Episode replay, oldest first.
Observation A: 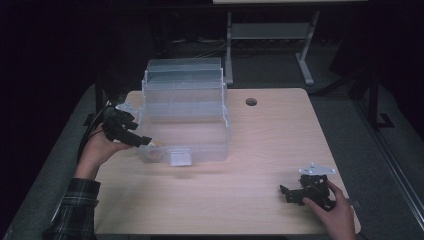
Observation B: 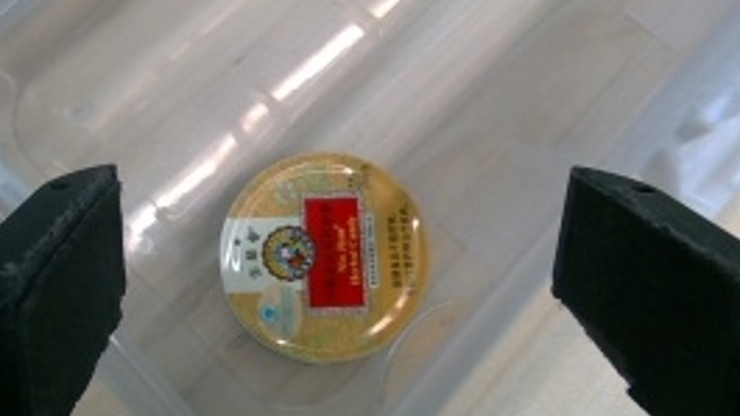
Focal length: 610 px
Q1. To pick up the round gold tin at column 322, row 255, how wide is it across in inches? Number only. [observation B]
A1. 2.6

